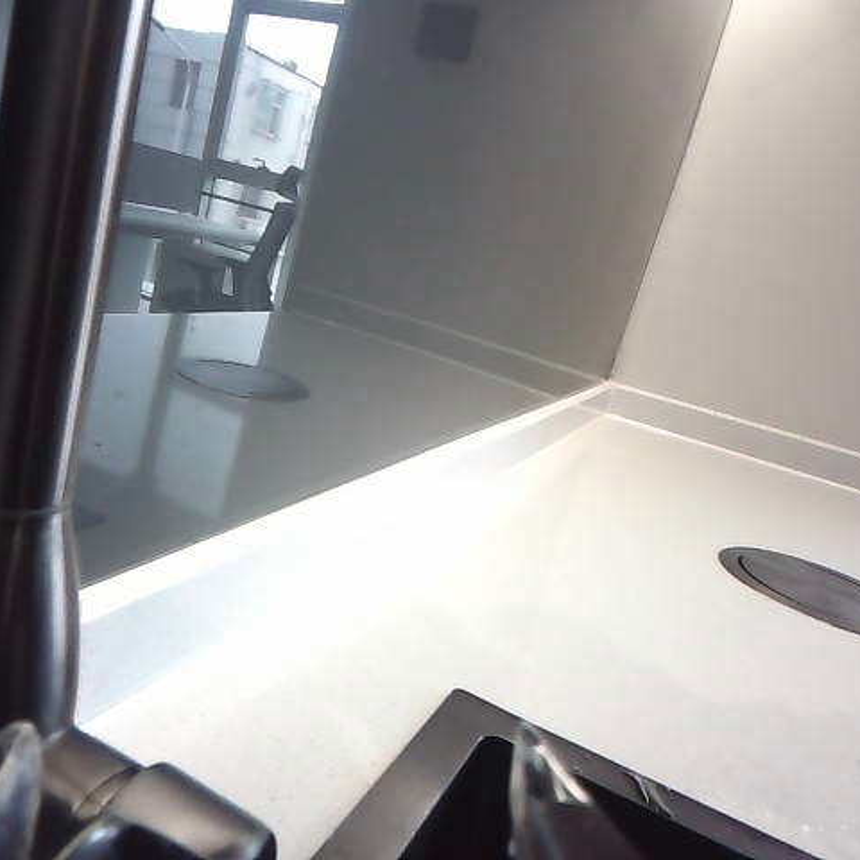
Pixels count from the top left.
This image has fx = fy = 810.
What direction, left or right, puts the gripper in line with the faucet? left
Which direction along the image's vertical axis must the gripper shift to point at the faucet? down
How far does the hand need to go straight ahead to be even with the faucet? 5.0 cm
